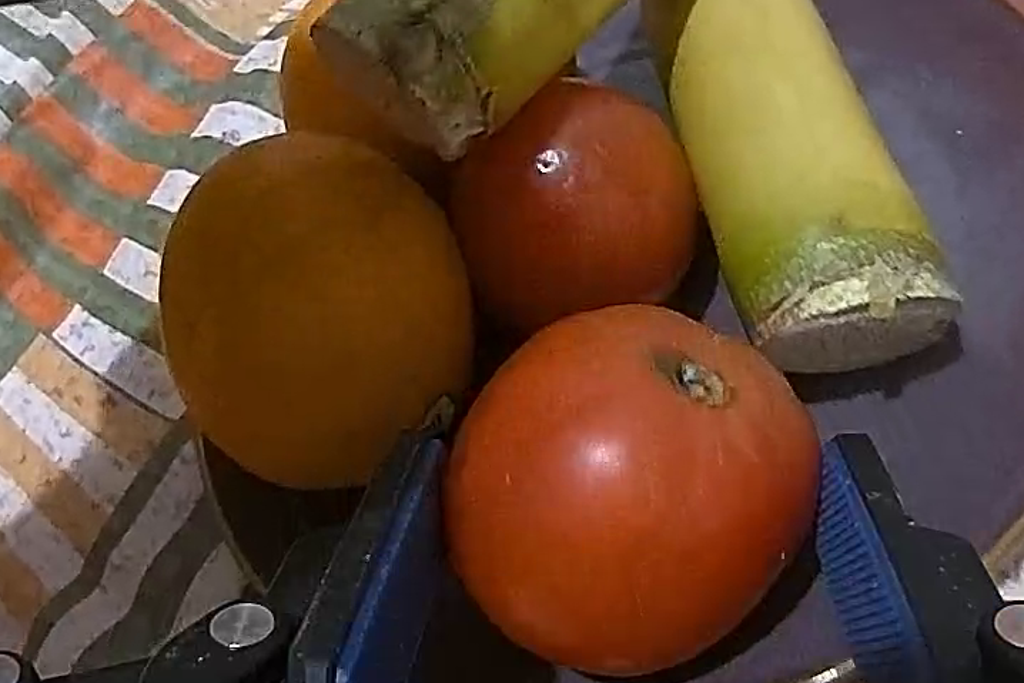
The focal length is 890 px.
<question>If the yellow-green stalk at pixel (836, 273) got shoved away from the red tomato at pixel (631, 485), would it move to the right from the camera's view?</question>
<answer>Yes.</answer>
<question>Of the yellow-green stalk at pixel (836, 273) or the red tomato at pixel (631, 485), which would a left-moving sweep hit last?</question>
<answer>The red tomato.</answer>
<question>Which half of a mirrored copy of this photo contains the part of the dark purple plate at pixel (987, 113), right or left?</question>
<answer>Left.</answer>
